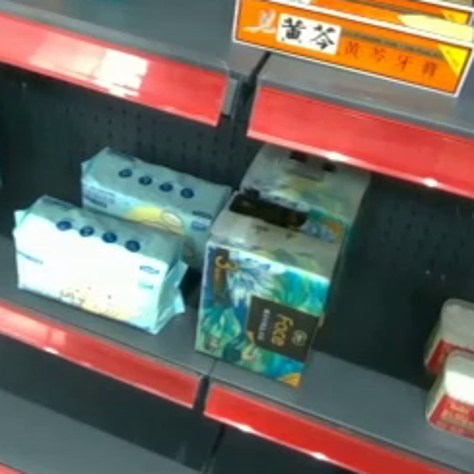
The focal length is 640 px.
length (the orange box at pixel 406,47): 18 centimetres.
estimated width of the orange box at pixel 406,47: 5 centimetres.
